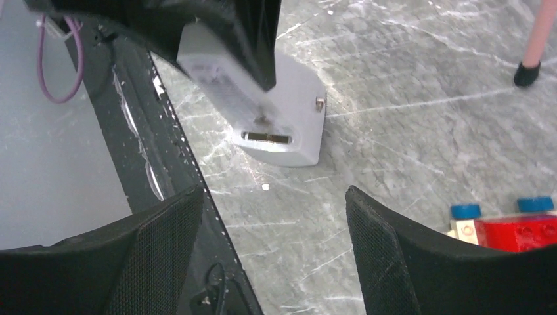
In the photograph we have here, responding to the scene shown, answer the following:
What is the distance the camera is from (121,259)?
0.077 metres

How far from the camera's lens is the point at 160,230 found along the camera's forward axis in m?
0.100

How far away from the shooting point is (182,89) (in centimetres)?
41.2

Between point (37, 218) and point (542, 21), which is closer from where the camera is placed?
point (542, 21)

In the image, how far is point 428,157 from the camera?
12.85 inches

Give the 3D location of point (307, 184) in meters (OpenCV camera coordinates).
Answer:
(0.030, 0.035, 0.354)

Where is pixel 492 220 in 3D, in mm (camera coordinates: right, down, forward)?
(202, 62, 273)

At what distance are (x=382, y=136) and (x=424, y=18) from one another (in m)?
0.156

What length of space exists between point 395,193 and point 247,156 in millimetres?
187

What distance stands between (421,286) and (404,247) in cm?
1.1

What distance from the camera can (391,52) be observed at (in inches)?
13.79

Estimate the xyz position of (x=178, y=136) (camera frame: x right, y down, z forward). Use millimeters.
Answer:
(-148, -28, 403)

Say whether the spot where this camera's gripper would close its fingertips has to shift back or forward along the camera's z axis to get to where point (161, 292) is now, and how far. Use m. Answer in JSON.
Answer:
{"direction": "back", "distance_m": 0.048}

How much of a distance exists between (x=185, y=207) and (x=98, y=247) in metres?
0.053

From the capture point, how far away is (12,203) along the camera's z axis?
45.1cm

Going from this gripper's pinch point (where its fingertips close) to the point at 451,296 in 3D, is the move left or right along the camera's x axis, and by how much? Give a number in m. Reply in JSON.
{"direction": "right", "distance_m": 0.039}

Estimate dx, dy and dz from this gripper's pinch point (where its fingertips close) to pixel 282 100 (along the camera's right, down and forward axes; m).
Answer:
(0.005, -0.067, 0.094)

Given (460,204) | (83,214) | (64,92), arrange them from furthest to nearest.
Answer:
1. (64,92)
2. (83,214)
3. (460,204)

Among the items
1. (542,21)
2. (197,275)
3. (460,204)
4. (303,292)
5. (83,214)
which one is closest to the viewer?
(542,21)

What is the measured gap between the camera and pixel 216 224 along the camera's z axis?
0.374m

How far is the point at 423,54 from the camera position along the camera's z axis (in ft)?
1.120

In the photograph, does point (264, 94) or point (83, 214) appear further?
point (83, 214)

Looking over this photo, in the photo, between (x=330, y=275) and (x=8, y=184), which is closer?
(x=330, y=275)

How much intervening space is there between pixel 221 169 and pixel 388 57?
0.842 ft

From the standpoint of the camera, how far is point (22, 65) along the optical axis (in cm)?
48.6

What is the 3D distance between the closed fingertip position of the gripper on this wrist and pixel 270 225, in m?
0.220

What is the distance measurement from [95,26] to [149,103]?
171mm
